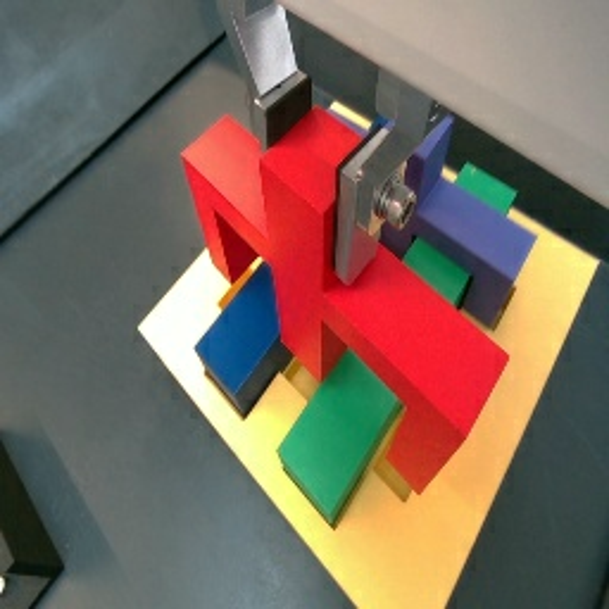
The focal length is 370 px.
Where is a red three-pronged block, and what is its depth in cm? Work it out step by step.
Location: (277, 203)
Edges: (220, 124), (474, 419)
Size in the image = √((474 − 220)² + (419 − 124)²) = 389 px
True size ≈ 16.0 cm
Depth = focal length × true size ÷ size in the image = 370 × 16.0 ÷ 389 = 15.2 cm
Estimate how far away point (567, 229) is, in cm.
32.0
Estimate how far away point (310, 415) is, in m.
0.201
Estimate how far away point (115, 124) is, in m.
0.434
